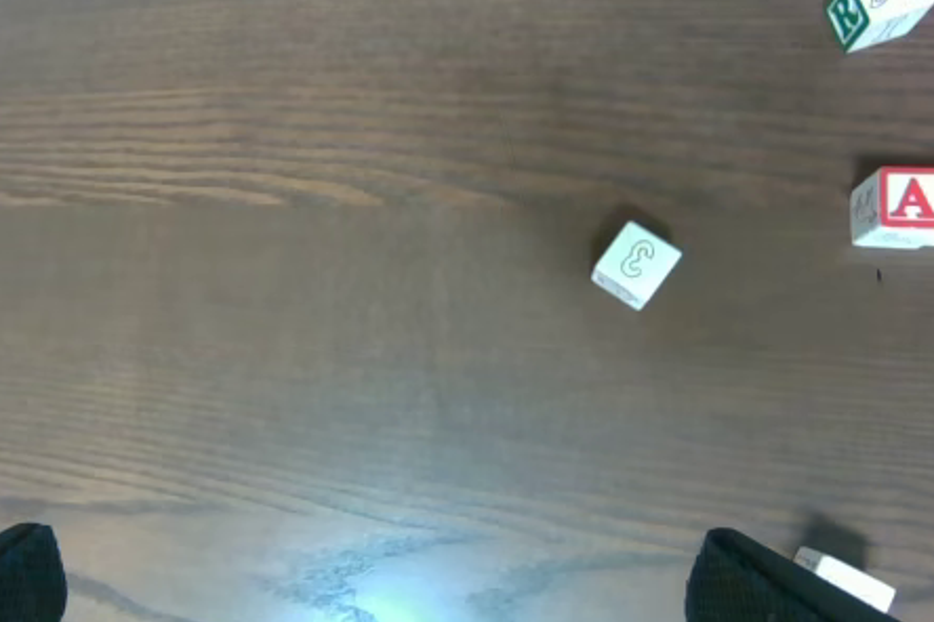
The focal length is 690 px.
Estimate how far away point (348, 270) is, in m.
0.40
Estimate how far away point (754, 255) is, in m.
0.35
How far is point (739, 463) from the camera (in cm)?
33.6
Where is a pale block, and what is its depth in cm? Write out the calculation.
Location: (903, 194)
Opposite edges: (902, 169), (902, 246)
Apparent size = 246 - 169 = 77 px
Physical size ≈ 3.7 cm
Distance from the camera = focal length * physical size / apparent size = 690 * 3.7 / 77 = 33.2 cm
